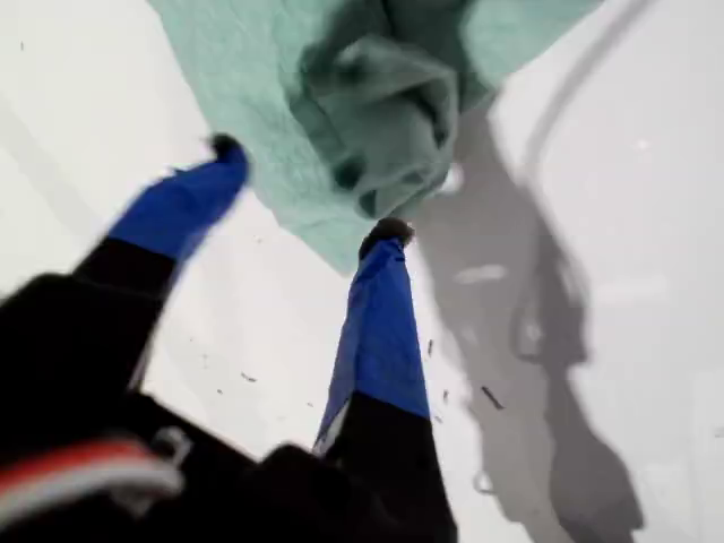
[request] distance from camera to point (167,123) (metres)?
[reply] 0.306 m
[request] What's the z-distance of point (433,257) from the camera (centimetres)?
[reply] 27.9 cm
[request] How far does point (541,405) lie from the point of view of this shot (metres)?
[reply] 0.298 m
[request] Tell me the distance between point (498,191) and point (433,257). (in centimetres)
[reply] 4.7 cm
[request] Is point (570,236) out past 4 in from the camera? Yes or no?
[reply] Yes
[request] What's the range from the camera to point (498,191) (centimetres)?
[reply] 25.3 cm
